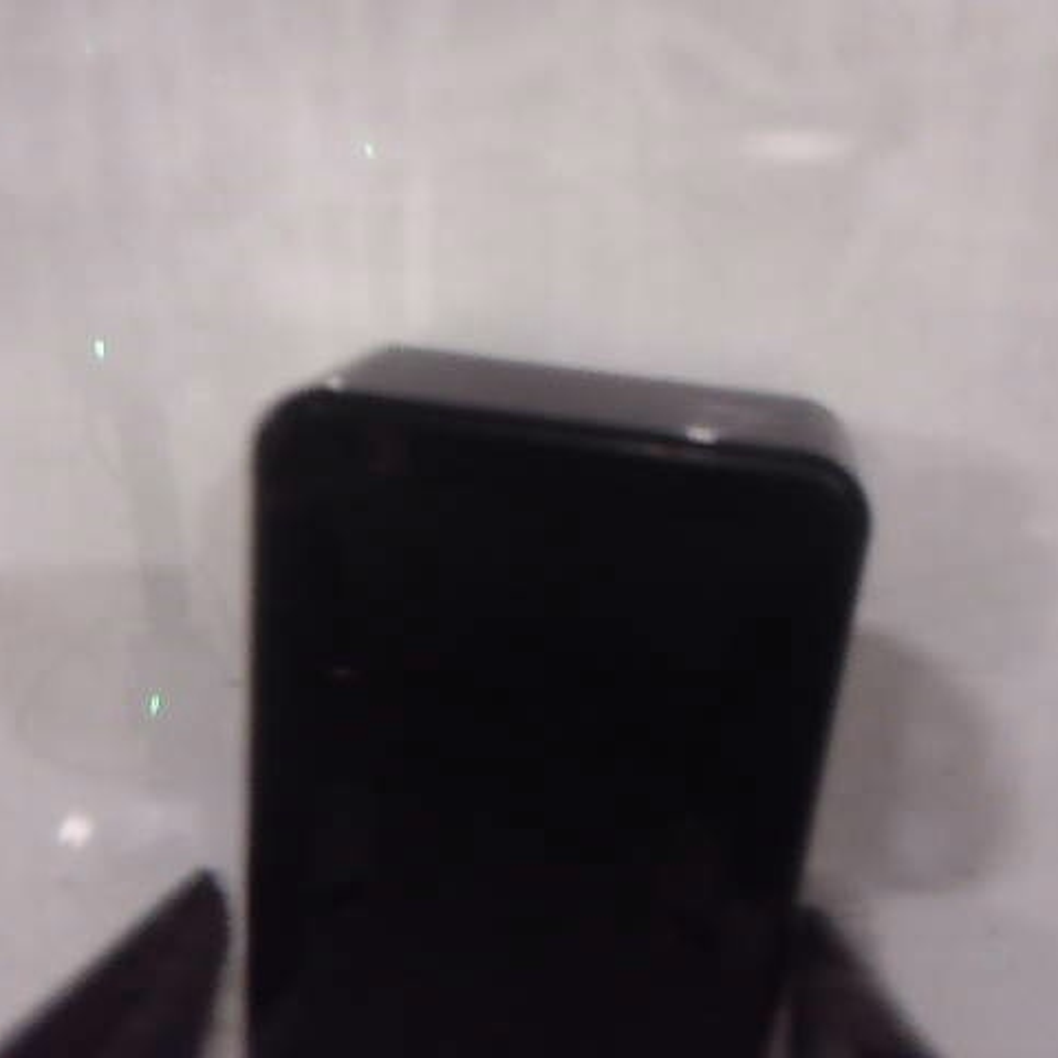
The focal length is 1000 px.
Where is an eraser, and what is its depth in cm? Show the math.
Location: (547, 706)
Opposite edges: (252, 703), (836, 703)
Span in the image = 836 − 252 = 584 px
Physical span ≈ 5.9 cm
Distance = focal length × physical span / span in the image = 1000 × 5.9 / 584 = 10.1 cm
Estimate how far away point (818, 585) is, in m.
0.09
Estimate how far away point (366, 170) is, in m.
0.10
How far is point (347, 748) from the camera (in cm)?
10.5
